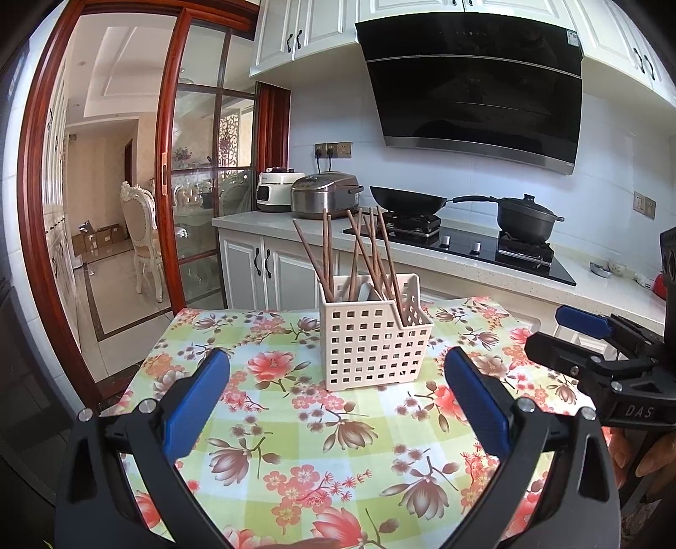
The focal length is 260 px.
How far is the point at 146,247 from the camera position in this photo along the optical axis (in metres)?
1.89

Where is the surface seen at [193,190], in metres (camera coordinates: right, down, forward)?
(-0.805, -0.492, 1.248)

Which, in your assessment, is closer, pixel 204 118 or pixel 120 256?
pixel 204 118

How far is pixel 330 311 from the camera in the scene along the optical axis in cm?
29.6

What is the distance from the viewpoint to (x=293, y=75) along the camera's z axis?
3.774 feet

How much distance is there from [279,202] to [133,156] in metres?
4.52

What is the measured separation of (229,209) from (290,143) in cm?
59.2

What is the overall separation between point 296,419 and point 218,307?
1.48 meters

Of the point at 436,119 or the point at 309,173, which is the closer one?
the point at 436,119

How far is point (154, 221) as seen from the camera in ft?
5.91

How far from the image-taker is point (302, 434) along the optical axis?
279 millimetres

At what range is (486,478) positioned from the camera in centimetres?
19.8

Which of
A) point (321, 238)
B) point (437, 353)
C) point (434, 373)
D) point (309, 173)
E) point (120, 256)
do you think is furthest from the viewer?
point (120, 256)

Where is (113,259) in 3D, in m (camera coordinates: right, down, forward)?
(-3.641, -0.307, 3.085)

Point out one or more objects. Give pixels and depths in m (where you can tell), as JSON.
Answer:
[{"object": "black wok", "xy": [408, 201], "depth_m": 0.871}, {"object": "sliding glass door", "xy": [199, 186]}, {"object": "kitchen counter", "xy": [465, 263], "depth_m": 0.644}, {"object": "floral tablecloth", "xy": [304, 439], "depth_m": 0.271}, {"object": "lidded pot", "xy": [526, 218], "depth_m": 0.664}, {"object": "cream perforated utensil basket", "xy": [372, 342], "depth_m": 0.323}]

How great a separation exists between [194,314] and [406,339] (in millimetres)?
456

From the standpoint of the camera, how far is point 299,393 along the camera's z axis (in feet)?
1.14

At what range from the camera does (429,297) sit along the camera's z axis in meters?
0.74
